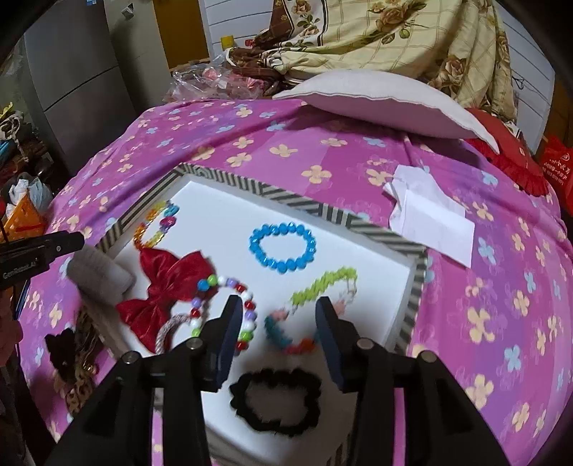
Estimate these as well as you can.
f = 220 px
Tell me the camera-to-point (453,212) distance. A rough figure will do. ~20 centimetres.
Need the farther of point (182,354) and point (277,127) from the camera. Point (277,127).
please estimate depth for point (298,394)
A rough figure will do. ~14 centimetres.
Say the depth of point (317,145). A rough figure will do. ~34 centimetres.
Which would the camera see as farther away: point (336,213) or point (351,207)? Point (351,207).
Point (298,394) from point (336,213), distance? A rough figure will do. ~16 centimetres.
